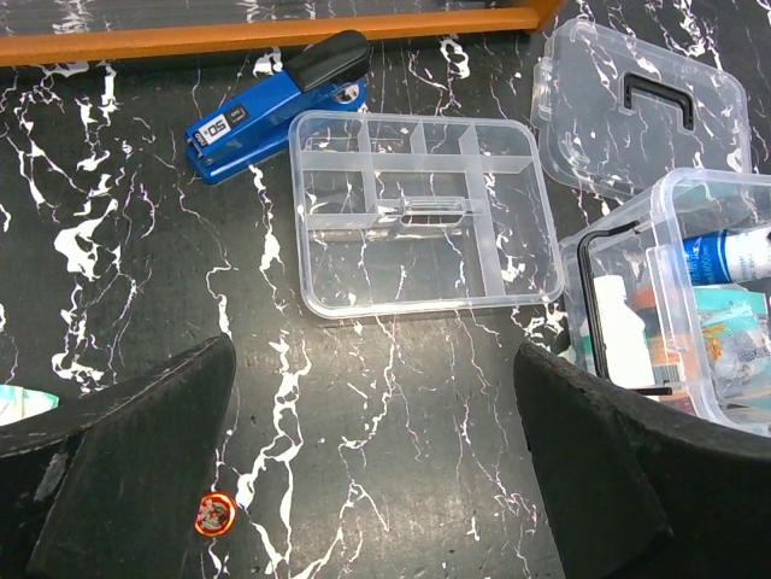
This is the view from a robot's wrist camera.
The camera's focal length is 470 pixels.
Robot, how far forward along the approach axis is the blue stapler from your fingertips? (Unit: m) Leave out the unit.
0.209
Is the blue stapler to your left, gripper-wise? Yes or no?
Yes
